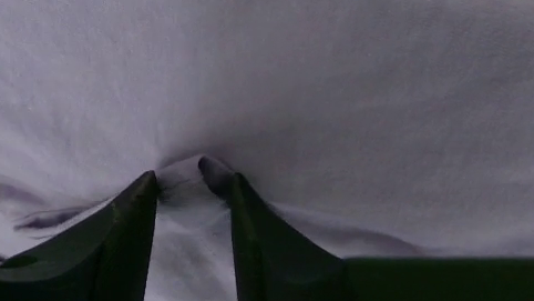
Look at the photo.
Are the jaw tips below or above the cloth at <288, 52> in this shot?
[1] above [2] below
[2] below
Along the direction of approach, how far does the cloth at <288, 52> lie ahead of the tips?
0.3 inches.
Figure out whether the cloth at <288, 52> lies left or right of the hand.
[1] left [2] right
[2] right
